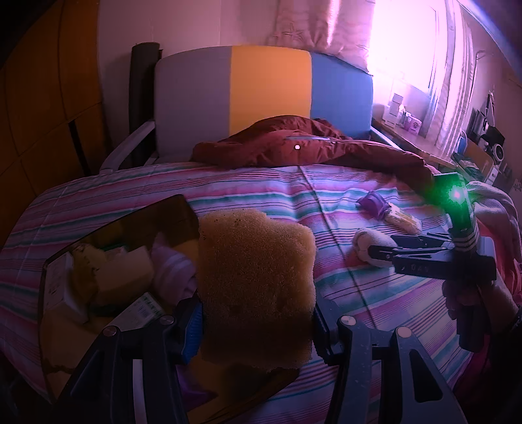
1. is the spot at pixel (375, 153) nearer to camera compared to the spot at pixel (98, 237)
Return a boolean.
false
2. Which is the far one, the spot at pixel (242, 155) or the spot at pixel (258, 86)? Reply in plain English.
The spot at pixel (258, 86) is the more distant one.
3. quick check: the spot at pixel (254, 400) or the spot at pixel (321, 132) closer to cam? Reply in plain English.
The spot at pixel (254, 400) is in front.
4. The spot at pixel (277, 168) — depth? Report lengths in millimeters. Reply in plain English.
The camera is 421 millimeters from the spot at pixel (277, 168).
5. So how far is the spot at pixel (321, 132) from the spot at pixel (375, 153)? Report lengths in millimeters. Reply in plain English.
Around 181 millimeters.
